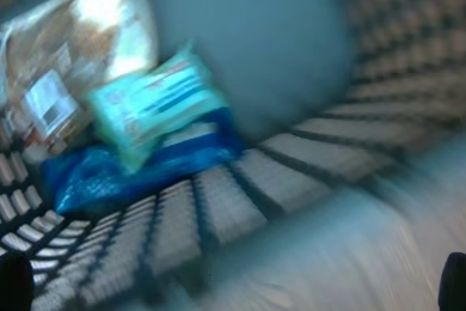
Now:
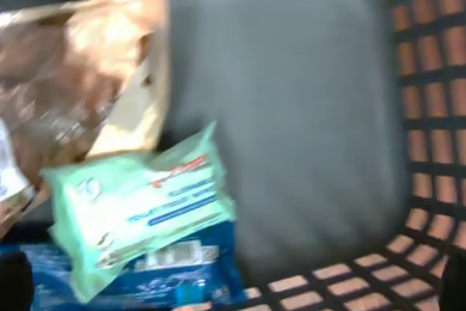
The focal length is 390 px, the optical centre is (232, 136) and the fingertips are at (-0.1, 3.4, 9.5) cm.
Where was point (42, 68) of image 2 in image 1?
[68, 32]
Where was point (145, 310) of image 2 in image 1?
[177, 177]
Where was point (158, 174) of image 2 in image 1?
[156, 76]
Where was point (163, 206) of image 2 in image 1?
[165, 97]
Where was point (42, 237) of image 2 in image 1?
[99, 141]
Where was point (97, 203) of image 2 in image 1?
[121, 104]
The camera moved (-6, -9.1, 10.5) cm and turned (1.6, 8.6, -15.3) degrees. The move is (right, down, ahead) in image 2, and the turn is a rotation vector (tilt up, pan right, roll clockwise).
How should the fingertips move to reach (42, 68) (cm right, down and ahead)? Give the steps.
In image 1: (68, 32)
Lens distortion: small
Without the rotation = (68, 32) rotated by (-1.6, -8.6, 15.3) degrees = (32, -14)
Shift in y = -14 - 68 = -82 px
Pixels from centre = -14 - 136 = -150 px
Depth = (focal length × move down - pixels from centre × move ahead) / shift = (390 × (-9.1) - (-150) × 10.5) / (-82) = (-3549 - (-1575)) / (-82) = -1974 / (-82) = 24.1 cm
Right of the camera = (x - centre x) × depth / focal length = (42 - 232) × 24.1 / 390 = -11.7 cm
Down from the camera = (y - centre y) × depth / focal length = (68 - 136) × 24.1 / 390 = -4.2 cm
Offset = (right, down, depth) - fingertips = (-11.7, -4.2, 24.1) - (-0.1, 3.4, 9.5) = (-11.6, -7.6, 14.6) cm
Between the fingers? no
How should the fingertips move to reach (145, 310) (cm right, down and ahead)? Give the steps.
In image 1: (177, 177)
Lens distortion: small
Without the rotation = (177, 177) rotated by (-1.6, -8.6, 15.3) degrees = (105, 165)
Shift in y = 165 - 310 = -145 px
Pixels from centre = 165 - 136 = 29 px
Depth = (focal length × move down - pixels from centre × move ahead) / shift = (390 × (-9.1) - 29 × 10.5) / (-145) = (-3549 - 304.5) / (-145) = -3853.5 / (-145) = 26.6 cm
Right of the camera = (x - centre x) × depth / focal length = (145 - 232) × 26.6 / 390 = -5.9 cm
Down from the camera = (y - centre y) × depth / focal length = (310 - 136) × 26.6 / 390 = 11.9 cm
Offset = (right, down, depth) - fingertips = (-5.9, 11.9, 26.6) - (-0.1, 3.4, 9.5) = (-5.8, 8.5, 17.1) cm
Between the fingers? no
